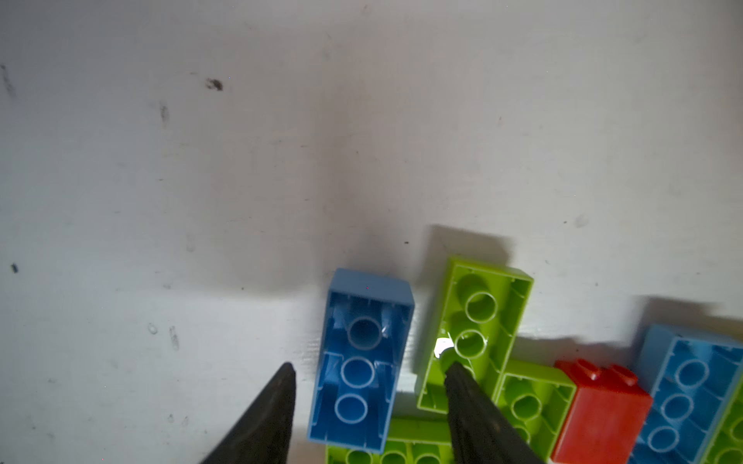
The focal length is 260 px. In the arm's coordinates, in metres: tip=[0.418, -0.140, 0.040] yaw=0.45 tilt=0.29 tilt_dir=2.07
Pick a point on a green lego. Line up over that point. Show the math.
Green lego: pixel (483, 297)
Where the gripper would land: (368, 365)
Offset right in the picture ≈ 0.049 m
Offset up in the picture ≈ 0.021 m
Picture right, in the arm's axes = (cos(yaw), sin(yaw)) = (cos(0.45), sin(0.45)) = (0.900, 0.435)
Picture up, in the arm's axes = (-sin(yaw), cos(yaw)) = (-0.435, 0.900)
Move = offset right * picture right + offset up * picture up = 0.049 * (0.900, 0.435) + 0.021 * (-0.435, 0.900) = (0.035, 0.040) m
Target = tip + move = (0.418, -0.140) + (0.035, 0.040) = (0.453, -0.100) m
Length of the move = sqrt(0.035^2 + 0.040^2) = 0.053 m
Already lined up (within 0.02 m)? 0.053 >= 0.02, so no
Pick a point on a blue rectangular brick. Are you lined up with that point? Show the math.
Blue rectangular brick: pixel (370, 305)
Where the gripper would land: (368, 365)
Offset right in the picture ≈ 0.001 m
Offset up in the picture ≈ 0.021 m
Picture right, in the arm's axes = (cos(yaw), sin(yaw)) = (cos(0.45), sin(0.45)) = (0.900, 0.435)
Picture up, in the arm's axes = (-sin(yaw), cos(yaw)) = (-0.435, 0.900)
Move = offset right * picture right + offset up * picture up = 0.001 * (0.900, 0.435) + 0.021 * (-0.435, 0.900) = (-0.008, 0.019) m
Target = tip + move = (0.418, -0.140) + (-0.008, 0.019) = (0.410, -0.121) m
Length of the move = sqrt((-0.008)^2 + 0.019^2) = 0.021 m
Lined up (within 0.02 m)? 0.021 >= 0.02, so no
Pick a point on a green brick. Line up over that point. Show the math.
Green brick: pixel (538, 392)
Where the gripper would land: (368, 365)
Offset right in the picture ≈ 0.076 m
Offset up in the picture ≈ -0.024 m
Picture right, in the arm's axes = (cos(yaw), sin(yaw)) = (cos(0.45), sin(0.45)) = (0.900, 0.435)
Picture up, in the arm's axes = (-sin(yaw), cos(yaw)) = (-0.435, 0.900)
Move = offset right * picture right + offset up * picture up = 0.076 * (0.900, 0.435) + (-0.024) * (-0.435, 0.900) = (0.079, 0.011) m
Target = tip + move = (0.418, -0.140) + (0.079, 0.011) = (0.497, -0.129) m
Length of the move = sqrt(0.079^2 + 0.011^2) = 0.080 m
Already lined up (within 0.02 m)? 0.080 >= 0.02, so no
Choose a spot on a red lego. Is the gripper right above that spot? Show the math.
Red lego: pixel (610, 408)
Where the gripper would land: (368, 365)
Offset right in the picture ≈ 0.104 m
Offset up in the picture ≈ -0.025 m
Picture right, in the arm's axes = (cos(yaw), sin(yaw)) = (cos(0.45), sin(0.45)) = (0.900, 0.435)
Picture up, in the arm's axes = (-sin(yaw), cos(yaw)) = (-0.435, 0.900)
Move = offset right * picture right + offset up * picture up = 0.104 * (0.900, 0.435) + (-0.025) * (-0.435, 0.900) = (0.104, 0.023) m
Target = tip + move = (0.418, -0.140) + (0.104, 0.023) = (0.522, -0.117) m
Length of the move = sqrt(0.104^2 + 0.023^2) = 0.107 m
Lined up (within 0.02 m)? 0.107 >= 0.02, so no
